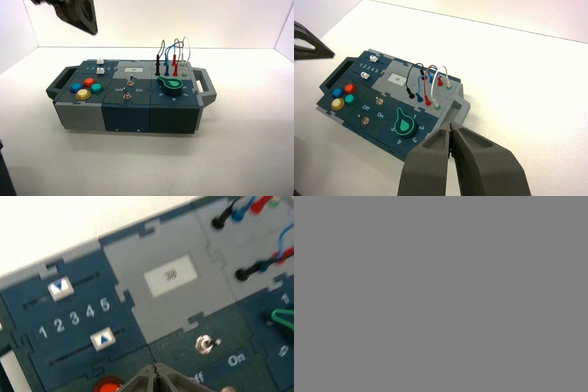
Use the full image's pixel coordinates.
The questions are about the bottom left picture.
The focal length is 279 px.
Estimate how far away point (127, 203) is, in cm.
35.3
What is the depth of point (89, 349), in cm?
25.1
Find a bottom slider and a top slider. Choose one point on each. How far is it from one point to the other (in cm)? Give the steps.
Bottom slider: pixel (104, 340), depth ≈ 23.9 cm
Top slider: pixel (61, 289), depth ≈ 23.6 cm
Gap in the image plane ≈ 5.6 cm
Depth gap = 23.9 - 23.6 = 0.3 cm
Total distance = √(gap in the image plane² + depth gap²) = √(5.6² + 0.3²) = 5.6 cm
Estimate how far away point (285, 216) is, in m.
0.286
